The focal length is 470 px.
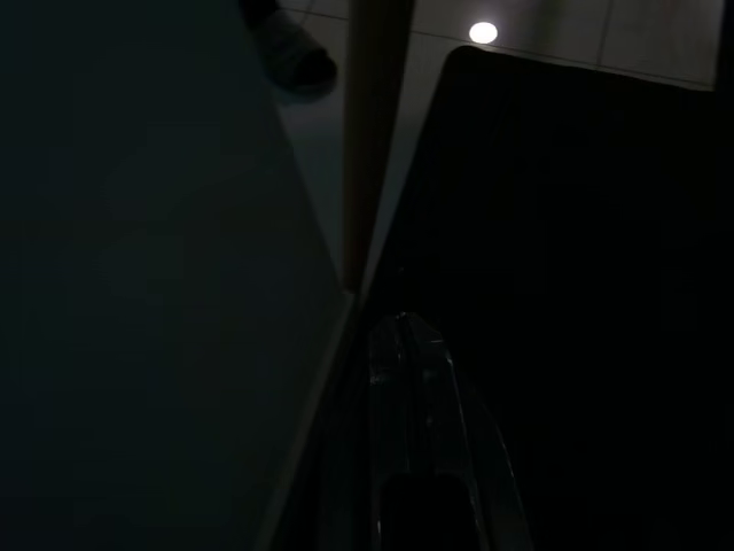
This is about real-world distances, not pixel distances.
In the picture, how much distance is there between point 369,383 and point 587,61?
1068 mm

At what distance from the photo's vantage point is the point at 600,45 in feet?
3.158

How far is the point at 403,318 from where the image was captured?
11.7cm

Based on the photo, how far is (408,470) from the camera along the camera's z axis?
69mm

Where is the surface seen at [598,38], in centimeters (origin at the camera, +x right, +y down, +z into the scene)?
(47.4, -49.7, 97.1)

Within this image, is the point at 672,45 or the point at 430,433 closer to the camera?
the point at 430,433

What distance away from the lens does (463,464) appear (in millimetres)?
68

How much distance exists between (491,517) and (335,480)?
25 mm

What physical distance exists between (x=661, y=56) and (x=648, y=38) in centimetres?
5.3

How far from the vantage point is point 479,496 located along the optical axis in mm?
66

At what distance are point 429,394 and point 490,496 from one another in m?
0.018

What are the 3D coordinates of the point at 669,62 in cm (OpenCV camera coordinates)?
(60.4, -43.4, 94.3)

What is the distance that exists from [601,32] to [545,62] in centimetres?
22.1

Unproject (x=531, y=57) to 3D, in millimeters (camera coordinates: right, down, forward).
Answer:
(323, -439, 936)

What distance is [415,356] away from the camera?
0.088m

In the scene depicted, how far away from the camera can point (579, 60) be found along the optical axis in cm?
94.3

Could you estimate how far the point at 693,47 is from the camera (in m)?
0.960

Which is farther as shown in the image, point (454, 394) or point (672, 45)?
point (672, 45)

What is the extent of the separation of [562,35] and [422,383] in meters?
1.112

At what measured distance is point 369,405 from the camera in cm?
7.7
